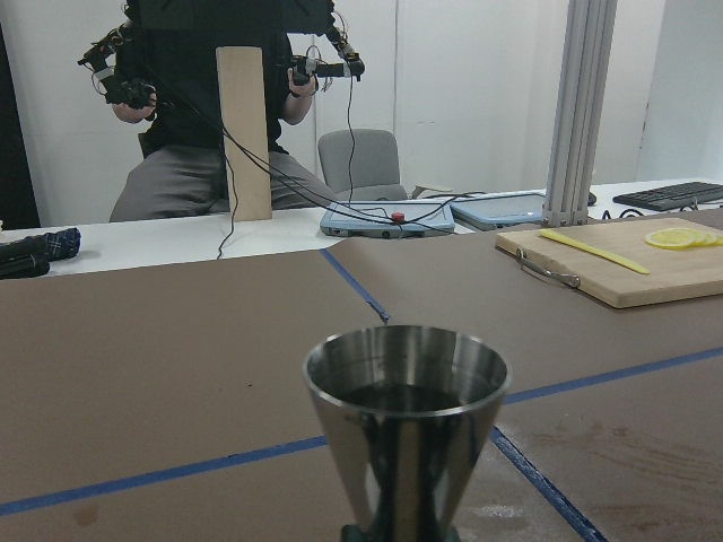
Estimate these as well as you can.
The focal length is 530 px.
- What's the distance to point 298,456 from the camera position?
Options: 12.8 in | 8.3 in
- 12.8 in
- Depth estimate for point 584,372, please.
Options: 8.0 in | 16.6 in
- 16.6 in
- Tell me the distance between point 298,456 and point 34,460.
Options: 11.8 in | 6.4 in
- 6.4 in
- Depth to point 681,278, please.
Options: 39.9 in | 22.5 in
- 22.5 in
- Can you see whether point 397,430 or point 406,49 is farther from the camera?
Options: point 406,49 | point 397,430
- point 406,49
